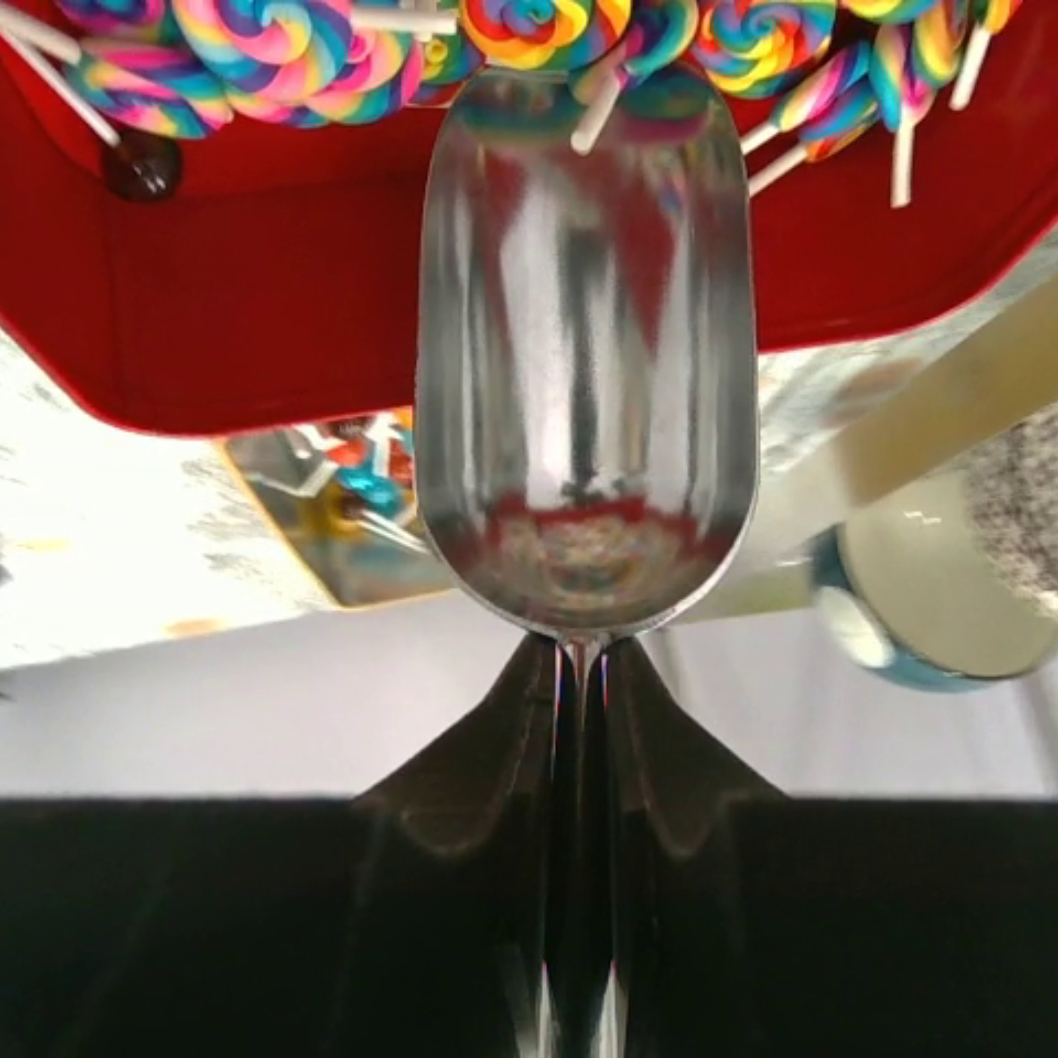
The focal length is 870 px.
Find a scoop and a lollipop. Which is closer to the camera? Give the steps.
Scoop: pixel (587, 351), depth ≈ 12.5 cm
Lollipop: pixel (754, 45), depth ≈ 15.2 cm
Depths: 12.5 < 15.2
Closer to the camera: scoop
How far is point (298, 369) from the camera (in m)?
0.17
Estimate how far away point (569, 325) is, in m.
0.12
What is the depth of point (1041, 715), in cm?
59.3
